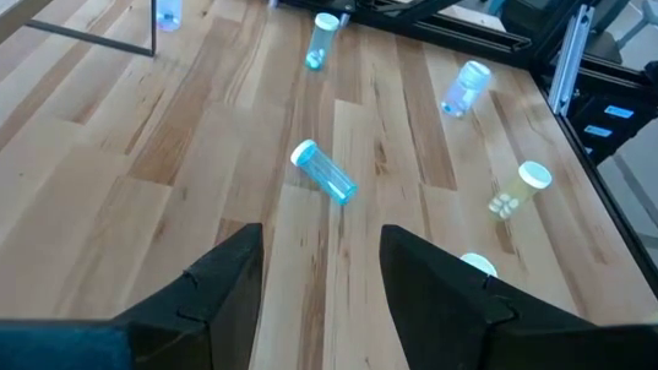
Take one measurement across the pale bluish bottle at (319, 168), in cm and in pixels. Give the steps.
Actual span ≈ 6.5 cm
Edge pixels: (297, 147), (350, 198)
Span in the image = √((350 − 297)² + (198 − 147)²) = 74 px
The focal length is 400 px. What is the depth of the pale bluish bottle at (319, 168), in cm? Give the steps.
Distance = focal length × actual span ÷ span in the image = 400 × 6.5 ÷ 74 = 35.1 cm
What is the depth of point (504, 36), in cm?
62.9
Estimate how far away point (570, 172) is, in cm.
46.6
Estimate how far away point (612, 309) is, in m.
0.344
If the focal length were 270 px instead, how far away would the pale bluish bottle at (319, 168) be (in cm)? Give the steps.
Distance = focal length × actual span ÷ span in the image = 270 × 6.5 ÷ 74 = 23.7 cm
